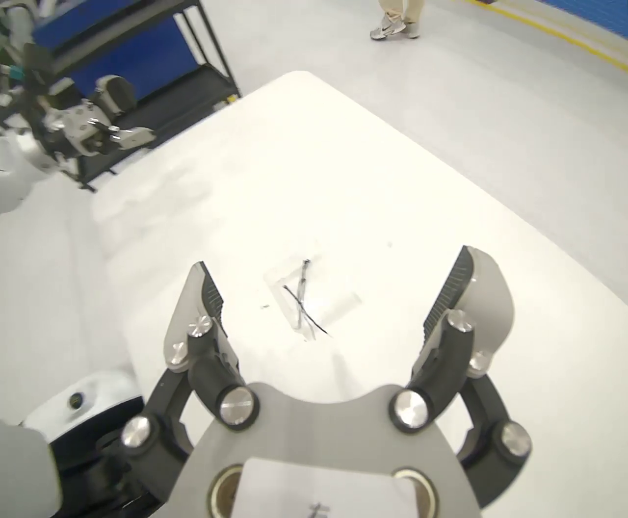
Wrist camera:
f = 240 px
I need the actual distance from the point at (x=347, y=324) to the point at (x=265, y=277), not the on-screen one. ~14.1 centimeters
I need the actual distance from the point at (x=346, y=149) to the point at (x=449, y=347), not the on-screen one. ~44.0 centimeters
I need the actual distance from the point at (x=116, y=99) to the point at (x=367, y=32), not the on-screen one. ~242.9 centimeters
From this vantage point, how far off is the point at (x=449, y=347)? ~7.3 centimeters
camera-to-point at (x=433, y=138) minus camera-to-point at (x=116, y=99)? ~100.6 centimeters
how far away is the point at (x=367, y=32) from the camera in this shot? ~197.9 centimeters
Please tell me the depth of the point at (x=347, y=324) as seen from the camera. ~31.7 centimeters
